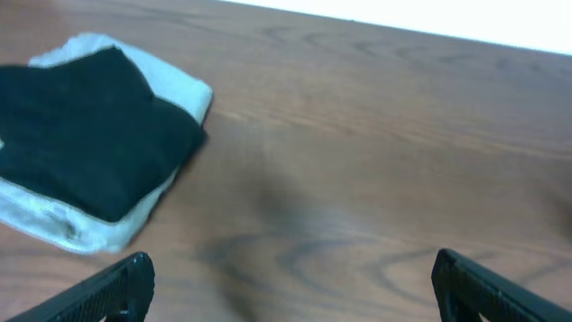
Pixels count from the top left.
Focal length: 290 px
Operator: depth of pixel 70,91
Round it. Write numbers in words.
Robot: Thirty-five centimetres.
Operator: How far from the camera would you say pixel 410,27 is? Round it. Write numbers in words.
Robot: Sixty-nine centimetres.
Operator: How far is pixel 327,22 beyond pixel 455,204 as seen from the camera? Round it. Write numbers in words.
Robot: Twenty-three centimetres.
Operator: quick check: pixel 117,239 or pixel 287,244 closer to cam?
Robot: Pixel 117,239.
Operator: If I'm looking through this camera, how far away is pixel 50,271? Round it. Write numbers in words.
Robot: Thirty-two centimetres.
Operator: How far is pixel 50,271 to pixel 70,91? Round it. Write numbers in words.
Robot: Twenty-one centimetres.
